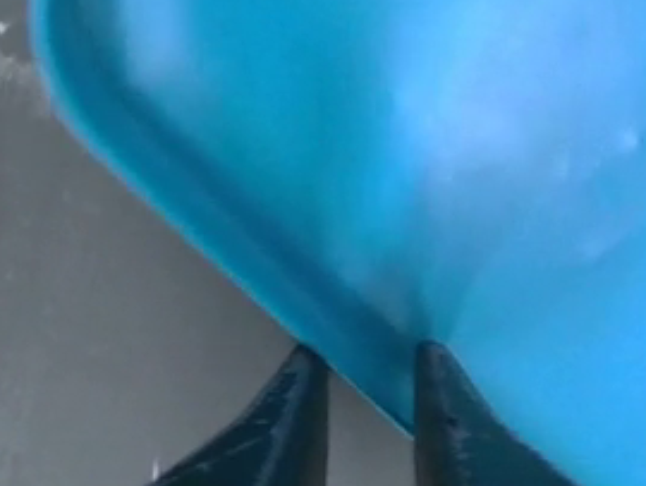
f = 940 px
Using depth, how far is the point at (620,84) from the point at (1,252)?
9 cm
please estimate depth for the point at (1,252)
14 cm
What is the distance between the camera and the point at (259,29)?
13 cm
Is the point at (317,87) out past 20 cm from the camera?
no
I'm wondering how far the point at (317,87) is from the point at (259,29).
1 cm
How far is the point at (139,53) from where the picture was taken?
13 cm
